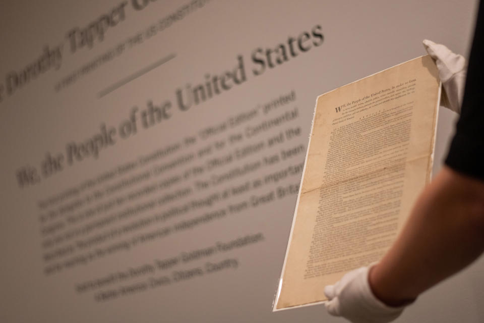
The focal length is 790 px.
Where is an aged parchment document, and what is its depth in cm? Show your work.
Pixel: (360, 177)
Edge pixels: (292, 306), (419, 58)
Span in the image = √((419 - 292)² + (306 - 58)²) = 279 px
Real span ≈ 41.9 cm
Depth = focal length · real span / span in the image = 790 · 41.9 / 279 = 118.6 cm
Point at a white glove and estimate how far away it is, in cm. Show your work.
Pixel: (448, 74)
Edge pixels: (439, 44), (460, 113)
Span in the image = √((460 - 439)² + (113 - 44)²) = 72 px
Real span ≈ 11.5 cm
Depth = focal length · real span / span in the image = 790 · 11.5 / 72 = 126.2 cm
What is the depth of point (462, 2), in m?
1.601
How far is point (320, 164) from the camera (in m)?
1.276
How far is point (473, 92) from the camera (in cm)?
91.6
